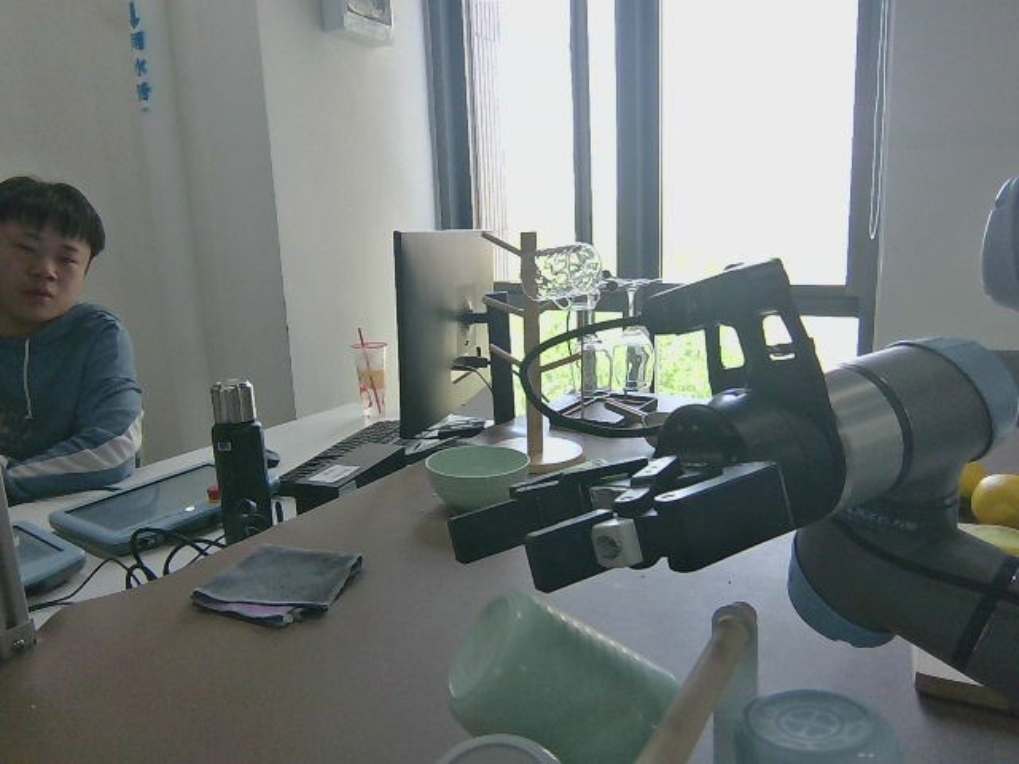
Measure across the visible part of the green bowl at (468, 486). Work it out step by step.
Real size ≈ 13.1 cm
Edge pixels: (433, 486), (529, 462)
Apparent size = √((529 - 433)² + (486 - 462)²) = 99 px
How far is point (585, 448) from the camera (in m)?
1.192
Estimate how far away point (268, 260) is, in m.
2.535
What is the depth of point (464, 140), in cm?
333.4
